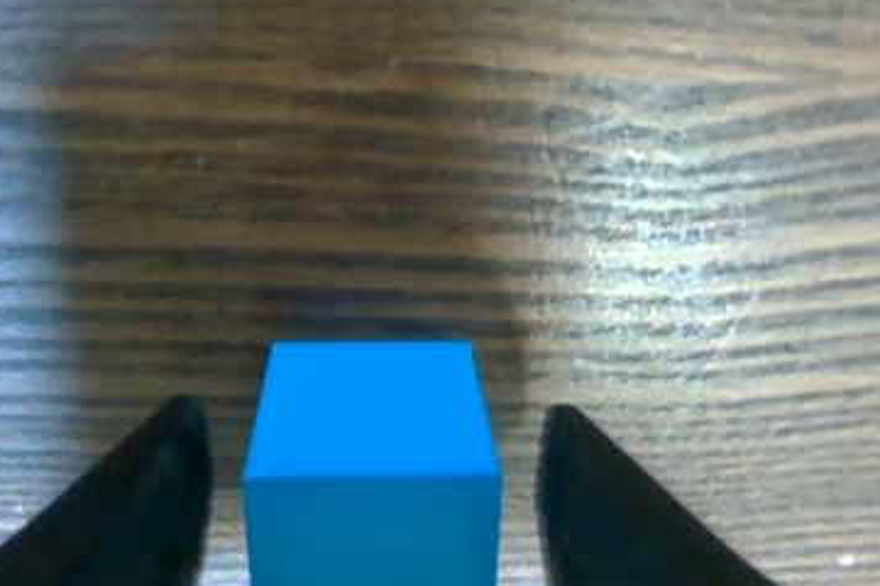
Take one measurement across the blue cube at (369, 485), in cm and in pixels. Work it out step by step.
True size ≈ 2.5 cm
Edges: (245, 485), (499, 485)
Size in pixels = 499 - 245 = 254 px
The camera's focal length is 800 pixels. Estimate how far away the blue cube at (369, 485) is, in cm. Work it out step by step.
Distance from the camera = focal length · true size / size in pixels = 800 · 2.5 / 254 = 7.9 cm
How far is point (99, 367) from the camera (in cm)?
10.3
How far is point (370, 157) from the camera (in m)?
0.095
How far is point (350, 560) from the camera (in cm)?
7.9
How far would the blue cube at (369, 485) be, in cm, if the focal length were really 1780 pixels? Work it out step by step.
Distance from the camera = focal length · true size / size in pixels = 1780 · 2.5 / 254 = 17.5 cm
